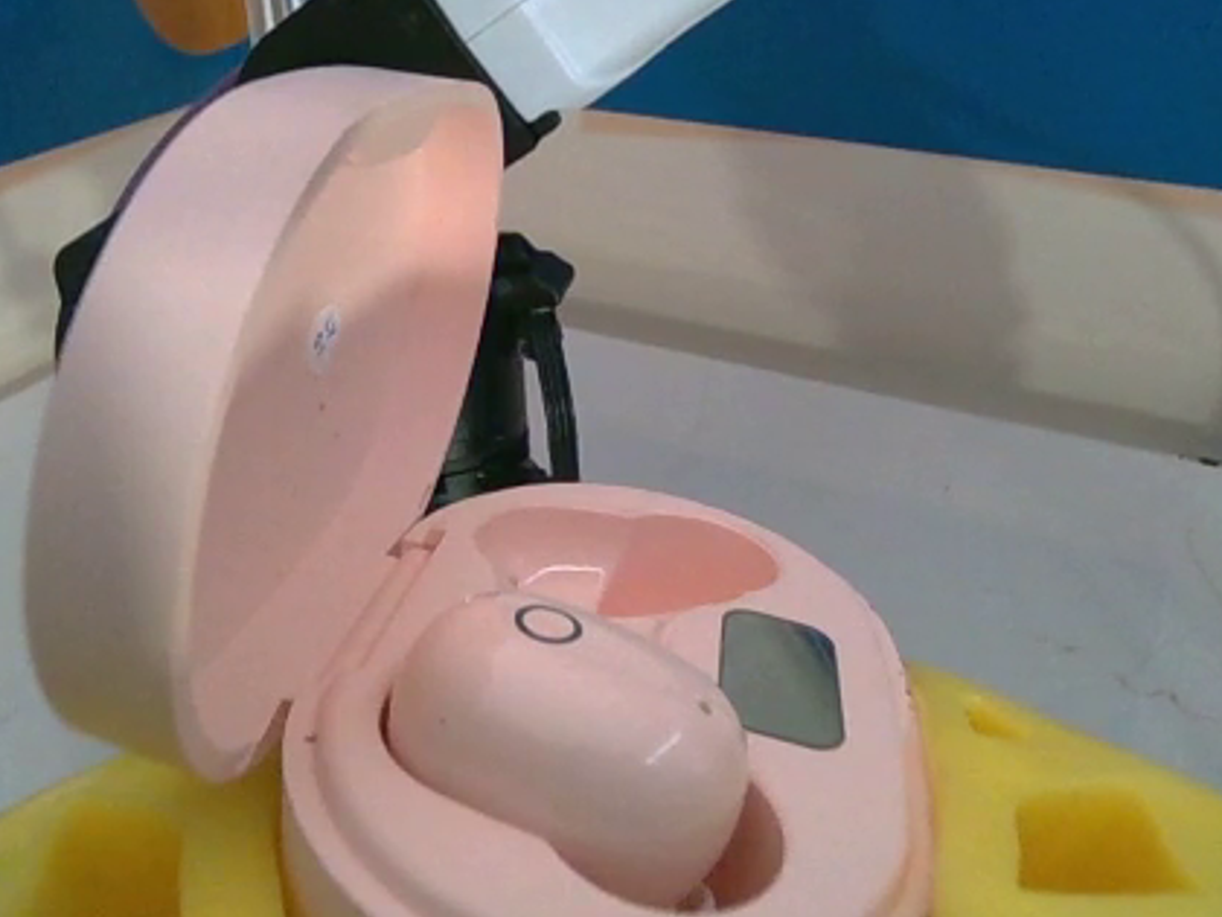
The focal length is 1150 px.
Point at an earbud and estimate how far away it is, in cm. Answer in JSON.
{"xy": [533, 714], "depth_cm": 7.0}
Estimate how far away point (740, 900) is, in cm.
7.2
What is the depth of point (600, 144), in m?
0.787
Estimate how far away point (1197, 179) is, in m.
0.624
